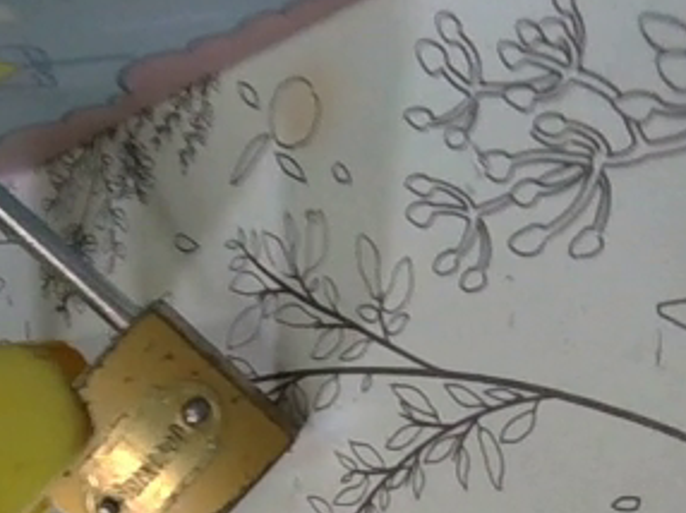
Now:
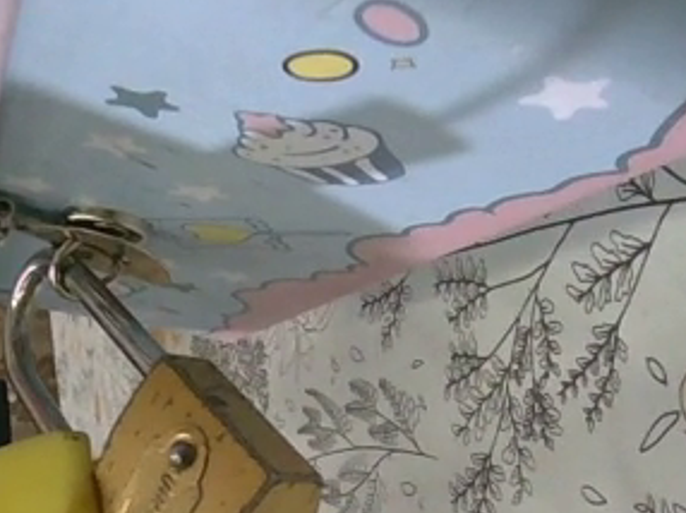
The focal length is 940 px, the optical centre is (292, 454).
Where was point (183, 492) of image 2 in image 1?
moved
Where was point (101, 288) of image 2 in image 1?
moved
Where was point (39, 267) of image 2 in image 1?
moved
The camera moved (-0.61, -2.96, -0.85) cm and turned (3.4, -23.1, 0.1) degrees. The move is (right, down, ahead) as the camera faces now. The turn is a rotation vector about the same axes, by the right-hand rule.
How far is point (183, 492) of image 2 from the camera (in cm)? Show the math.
In image 1: it moved, so can't triangulate
Depth by eye ≈ 10.4 cm
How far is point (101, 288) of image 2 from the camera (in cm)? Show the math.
In image 1: it moved, so can't triangulate
Depth by eye ≈ 12.7 cm
